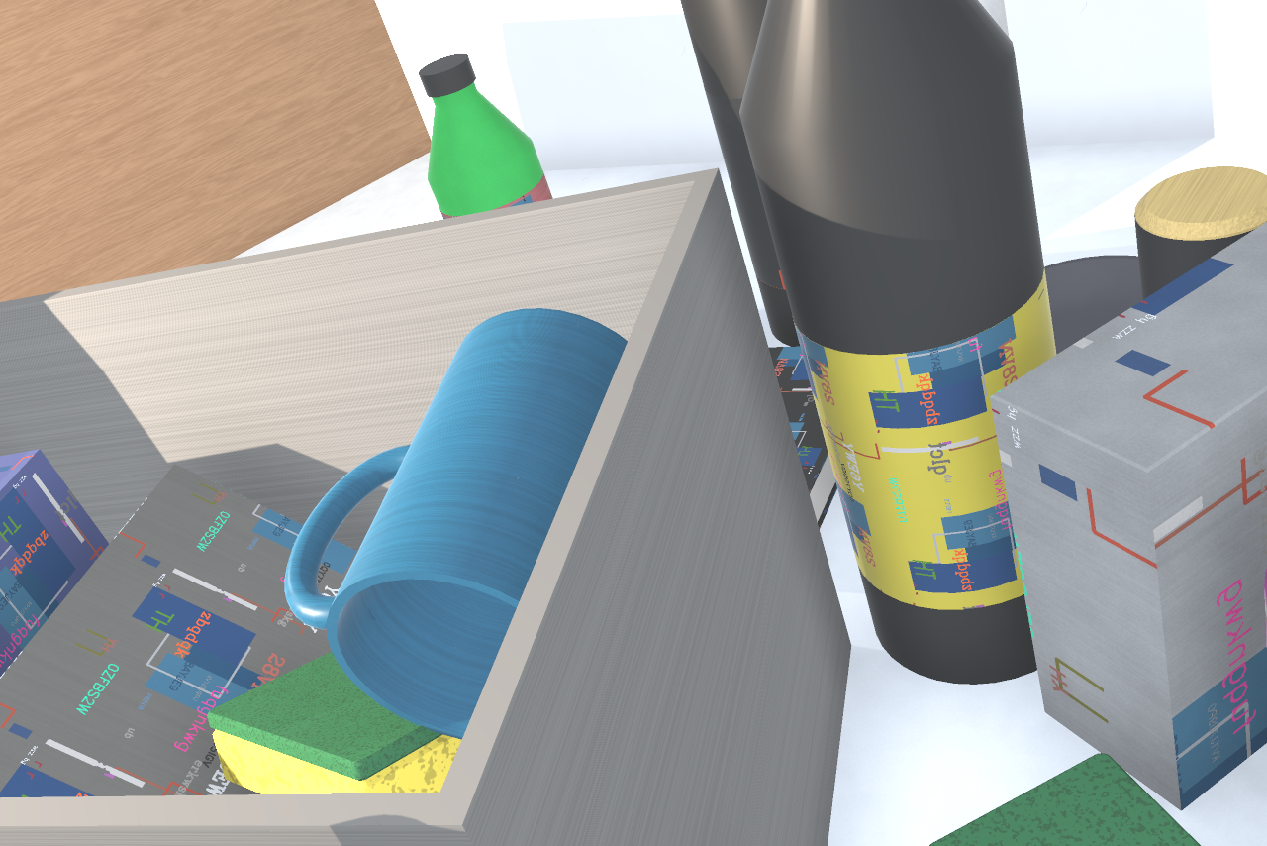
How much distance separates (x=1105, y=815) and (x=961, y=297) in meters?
0.165

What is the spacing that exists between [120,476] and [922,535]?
346 millimetres

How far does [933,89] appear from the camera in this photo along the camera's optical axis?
1.226 feet

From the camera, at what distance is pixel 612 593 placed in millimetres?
293

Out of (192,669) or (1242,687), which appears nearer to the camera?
(1242,687)

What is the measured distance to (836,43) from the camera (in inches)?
14.80

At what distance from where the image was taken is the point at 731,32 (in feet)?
2.090

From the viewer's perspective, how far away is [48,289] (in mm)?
3101

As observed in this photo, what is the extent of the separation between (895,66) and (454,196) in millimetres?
409

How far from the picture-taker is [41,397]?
1.789ft

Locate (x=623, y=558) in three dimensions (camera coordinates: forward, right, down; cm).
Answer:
(30.1, -0.2, 3.2)

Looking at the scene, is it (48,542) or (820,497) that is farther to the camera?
(820,497)

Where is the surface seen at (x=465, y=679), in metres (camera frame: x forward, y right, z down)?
(0.389, -0.051, 0.078)

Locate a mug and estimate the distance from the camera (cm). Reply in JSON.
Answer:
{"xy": [457, 516], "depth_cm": 34.2}

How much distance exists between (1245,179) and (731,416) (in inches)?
9.28

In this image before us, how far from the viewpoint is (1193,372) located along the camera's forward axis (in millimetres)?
380

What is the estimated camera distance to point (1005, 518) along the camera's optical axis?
45.4 centimetres

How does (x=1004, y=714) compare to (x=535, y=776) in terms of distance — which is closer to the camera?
(x=535, y=776)
